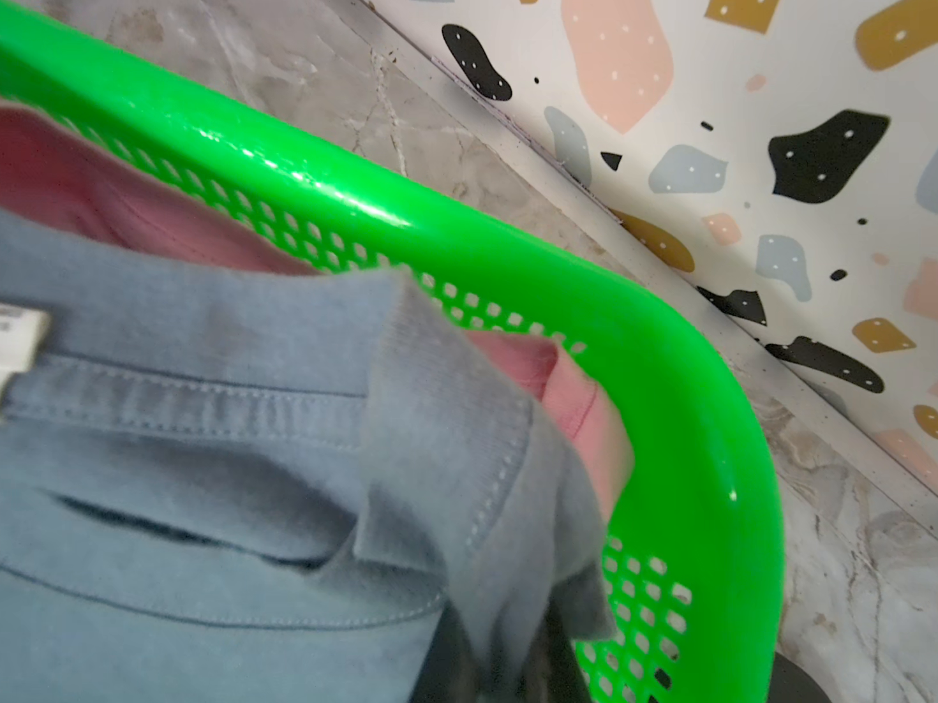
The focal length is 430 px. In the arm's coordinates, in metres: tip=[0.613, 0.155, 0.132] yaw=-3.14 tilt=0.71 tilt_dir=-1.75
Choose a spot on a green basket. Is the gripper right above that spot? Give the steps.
Green basket: at (679, 679)
Going straight down, the gripper lands at: (505, 604)
Gap right in the image ≈ 0.053 m
Gap up in the image ≈ -0.024 m
Image right, in the arm's axes = (cos(yaw), sin(yaw)) = (cos(-3.14), sin(-3.14)) = (-1.000, -0.002)
Image up, in the arm's axes = (-sin(yaw), cos(yaw)) = (0.002, -1.000)
Move = gap right × image right + gap up × image up = 0.053 × (-1.000, -0.002) + (-0.024) × (0.002, -1.000) = (-0.053, 0.024) m
Goal = tip + move = (0.613, 0.155) + (-0.053, 0.024) = (0.560, 0.179) m
Distance to move = √((-0.053)² + 0.024²) = 0.058 m
Lined up (within 0.02 m)? 0.058 ≥ 0.02, so no
